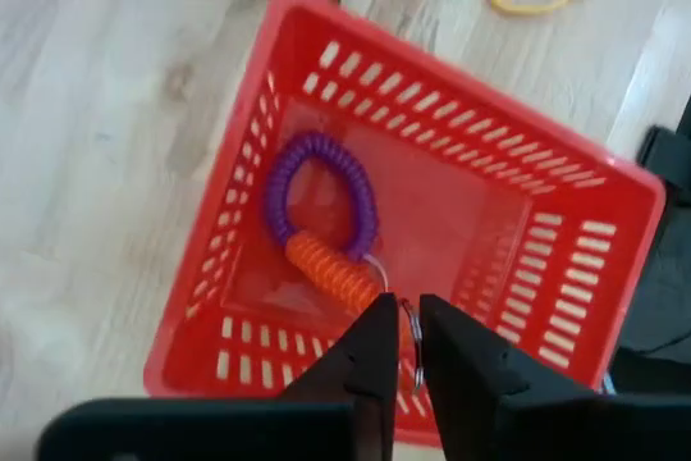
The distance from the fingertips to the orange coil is 4.2 cm.
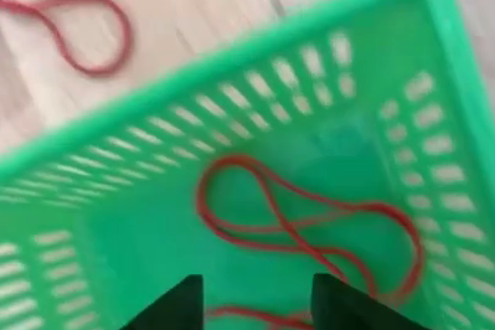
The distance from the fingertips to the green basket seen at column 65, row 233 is 9.2 cm.
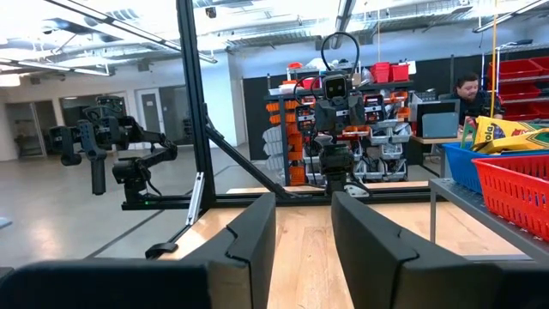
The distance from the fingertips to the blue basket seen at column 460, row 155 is 35.8 cm.
